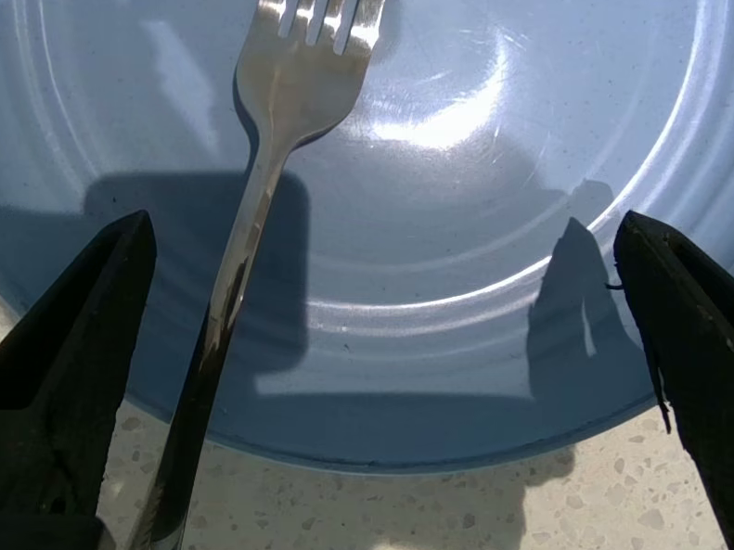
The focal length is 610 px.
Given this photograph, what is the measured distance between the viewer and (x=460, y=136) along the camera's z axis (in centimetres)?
13.7

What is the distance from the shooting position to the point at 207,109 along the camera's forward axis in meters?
0.13

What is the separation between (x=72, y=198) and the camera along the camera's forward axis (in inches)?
4.86

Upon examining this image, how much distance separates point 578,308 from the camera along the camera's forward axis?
135 mm

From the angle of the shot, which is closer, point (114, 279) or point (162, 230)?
point (114, 279)

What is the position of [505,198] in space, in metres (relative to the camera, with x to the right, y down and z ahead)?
(0.031, -0.018, 0.139)

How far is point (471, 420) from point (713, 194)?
74 millimetres

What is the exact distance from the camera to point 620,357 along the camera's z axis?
0.419 feet

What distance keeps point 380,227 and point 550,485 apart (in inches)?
2.98

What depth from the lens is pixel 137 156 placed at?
129 millimetres

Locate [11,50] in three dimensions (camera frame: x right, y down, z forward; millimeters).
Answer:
(-74, -47, 119)

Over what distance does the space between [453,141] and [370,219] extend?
0.085 feet

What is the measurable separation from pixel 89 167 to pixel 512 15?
0.10 meters

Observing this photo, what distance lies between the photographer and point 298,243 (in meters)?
0.13

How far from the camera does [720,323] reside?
0.292 feet

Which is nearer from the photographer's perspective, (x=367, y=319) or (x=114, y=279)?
(x=114, y=279)

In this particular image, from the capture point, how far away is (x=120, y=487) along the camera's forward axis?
141mm

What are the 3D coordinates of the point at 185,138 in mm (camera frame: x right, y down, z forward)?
(-41, -30, 131)

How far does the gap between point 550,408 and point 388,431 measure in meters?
0.03
